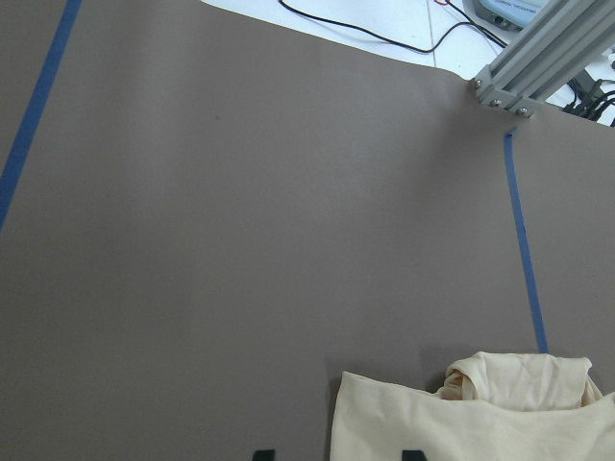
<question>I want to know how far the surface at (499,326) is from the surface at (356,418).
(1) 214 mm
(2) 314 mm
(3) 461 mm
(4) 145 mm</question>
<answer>4</answer>
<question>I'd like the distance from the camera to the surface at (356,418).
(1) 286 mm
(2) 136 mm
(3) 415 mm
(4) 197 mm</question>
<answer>1</answer>
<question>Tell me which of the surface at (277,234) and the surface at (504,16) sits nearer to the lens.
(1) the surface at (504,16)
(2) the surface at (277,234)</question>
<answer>2</answer>
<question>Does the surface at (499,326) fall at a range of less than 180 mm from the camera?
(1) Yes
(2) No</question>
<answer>2</answer>
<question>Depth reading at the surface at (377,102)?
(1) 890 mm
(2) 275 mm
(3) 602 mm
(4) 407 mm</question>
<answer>4</answer>
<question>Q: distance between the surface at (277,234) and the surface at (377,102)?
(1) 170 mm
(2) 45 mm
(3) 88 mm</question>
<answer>1</answer>
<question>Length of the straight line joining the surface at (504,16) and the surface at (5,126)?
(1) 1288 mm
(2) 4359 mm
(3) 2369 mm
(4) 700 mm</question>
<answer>4</answer>
